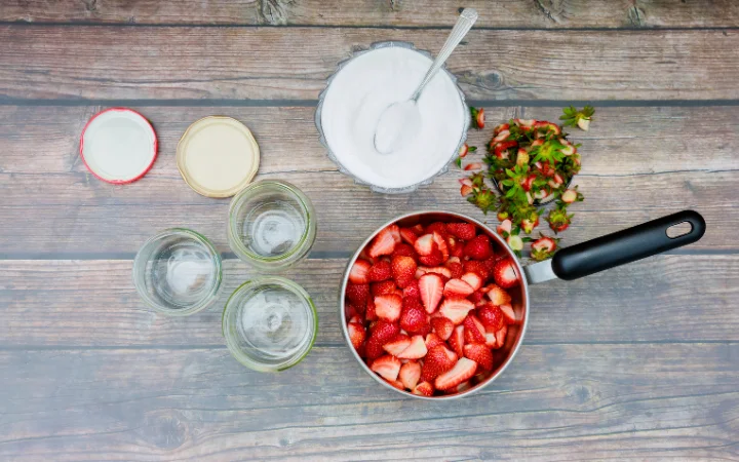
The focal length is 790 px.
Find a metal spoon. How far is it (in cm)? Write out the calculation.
Location: (407, 110)
Edge pixels: (380, 152), (473, 9)
Span in the image = √((473 - 380)² + (152 - 9)²) = 171 px
True span ≈ 14.1 cm
Distance from the camera = focal length · true span / span in the image = 790 · 14.1 / 171 = 65.1 cm
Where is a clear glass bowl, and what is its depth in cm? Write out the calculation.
Location: (354, 177)
Edge pixels: (334, 72), (444, 172)
Span in the image = √((444 - 334)² + (172 - 72)²) = 149 px
True span ≈ 12.6 cm
Distance from the camera = focal length · true span / span in the image = 790 · 12.6 / 149 = 66.8 cm
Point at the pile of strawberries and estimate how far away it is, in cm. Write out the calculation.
Location: (431, 306)
Edge pixels: (415, 392), (445, 224)
Span in the image = √((445 - 415)² + (392 - 224)²) = 171 px
True span ≈ 14.1 cm
Distance from the camera = focal length · true span / span in the image = 790 · 14.1 / 171 = 65.1 cm
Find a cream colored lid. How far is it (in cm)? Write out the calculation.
Location: (218, 156)
Edge pixels: (177, 152), (259, 160)
Span in the image = √((259 - 177)² + (160 - 152)²) = 82 px
True span ≈ 7.3 cm
Distance from the camera = focal length · true span / span in the image = 790 · 7.3 / 82 = 70.3 cm
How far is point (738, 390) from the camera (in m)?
0.720
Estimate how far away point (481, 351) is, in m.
0.643
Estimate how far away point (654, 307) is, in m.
0.717
